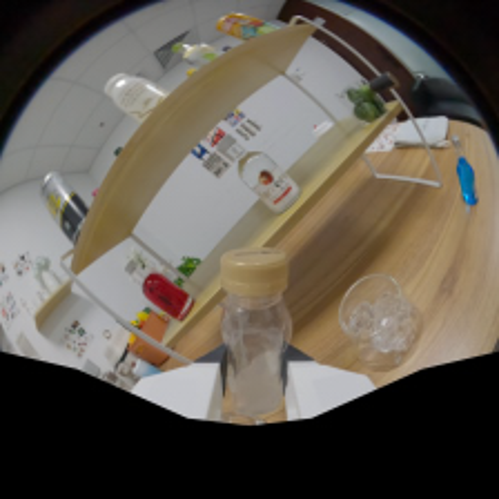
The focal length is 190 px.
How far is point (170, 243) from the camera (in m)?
2.044
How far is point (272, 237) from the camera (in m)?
0.183
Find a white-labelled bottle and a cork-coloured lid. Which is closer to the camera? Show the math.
White-labelled bottle: at (259, 172), depth ≈ 17.6 cm
Cork-coloured lid: at (246, 270), depth ≈ 8.1 cm
Depths: 8.1 < 17.6
Answer: cork-coloured lid
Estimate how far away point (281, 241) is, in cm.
56.2
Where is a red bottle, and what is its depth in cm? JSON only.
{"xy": [157, 288], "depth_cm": 21.2}
